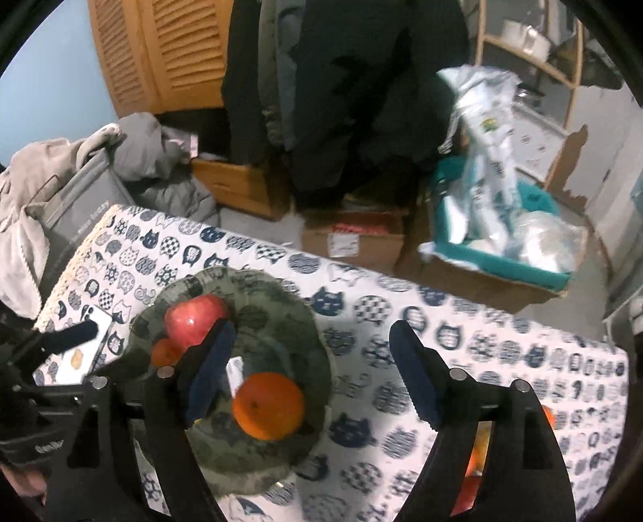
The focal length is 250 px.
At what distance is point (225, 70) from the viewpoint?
0.44 metres

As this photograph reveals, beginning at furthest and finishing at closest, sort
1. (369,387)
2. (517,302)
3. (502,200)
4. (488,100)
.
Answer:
(517,302)
(502,200)
(488,100)
(369,387)

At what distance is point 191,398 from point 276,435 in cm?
14.5

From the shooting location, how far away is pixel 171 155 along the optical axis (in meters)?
0.64

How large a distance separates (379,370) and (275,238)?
66.5 centimetres

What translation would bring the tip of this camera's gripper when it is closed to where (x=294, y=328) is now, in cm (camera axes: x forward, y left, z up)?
(14.0, 1.9, -4.0)

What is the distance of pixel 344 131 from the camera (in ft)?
1.32

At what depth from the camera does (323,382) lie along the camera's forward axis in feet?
0.71

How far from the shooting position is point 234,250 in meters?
0.32

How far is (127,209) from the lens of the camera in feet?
1.29

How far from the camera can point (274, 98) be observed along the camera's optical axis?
1.292ft

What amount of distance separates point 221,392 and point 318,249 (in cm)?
46.7

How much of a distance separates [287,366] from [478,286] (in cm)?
37.5

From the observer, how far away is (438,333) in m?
0.24

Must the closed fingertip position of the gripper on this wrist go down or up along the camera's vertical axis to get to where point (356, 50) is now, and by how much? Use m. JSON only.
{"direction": "up", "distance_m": 0.349}

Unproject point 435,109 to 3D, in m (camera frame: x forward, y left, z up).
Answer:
(0.336, -0.218, 0.263)

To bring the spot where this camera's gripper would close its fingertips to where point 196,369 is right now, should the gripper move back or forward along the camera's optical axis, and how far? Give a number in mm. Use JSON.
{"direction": "back", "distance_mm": 52}

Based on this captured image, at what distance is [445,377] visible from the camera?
0.236 feet

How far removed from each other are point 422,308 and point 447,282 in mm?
207

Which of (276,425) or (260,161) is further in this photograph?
(260,161)

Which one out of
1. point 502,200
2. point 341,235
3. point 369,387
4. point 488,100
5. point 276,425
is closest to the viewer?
point 276,425

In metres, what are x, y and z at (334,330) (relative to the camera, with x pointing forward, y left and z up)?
(0.260, -0.026, -0.076)

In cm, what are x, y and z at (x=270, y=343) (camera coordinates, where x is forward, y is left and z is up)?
(26.5, 4.5, -9.4)

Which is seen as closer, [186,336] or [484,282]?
[186,336]

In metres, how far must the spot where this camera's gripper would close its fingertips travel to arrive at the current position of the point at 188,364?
0.07

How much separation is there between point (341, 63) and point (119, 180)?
1.696 ft

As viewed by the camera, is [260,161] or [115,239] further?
[260,161]
